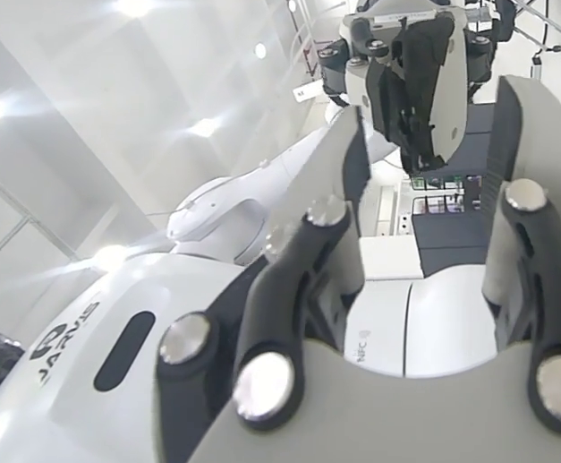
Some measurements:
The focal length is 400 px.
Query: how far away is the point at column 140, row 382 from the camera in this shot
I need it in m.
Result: 0.478
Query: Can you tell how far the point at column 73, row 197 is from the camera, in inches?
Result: 213.9
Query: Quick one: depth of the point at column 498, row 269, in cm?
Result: 8.1
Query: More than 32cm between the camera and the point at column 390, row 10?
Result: no
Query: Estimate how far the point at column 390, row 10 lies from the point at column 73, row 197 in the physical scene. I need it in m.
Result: 5.675
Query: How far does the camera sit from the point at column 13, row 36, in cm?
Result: 431.4
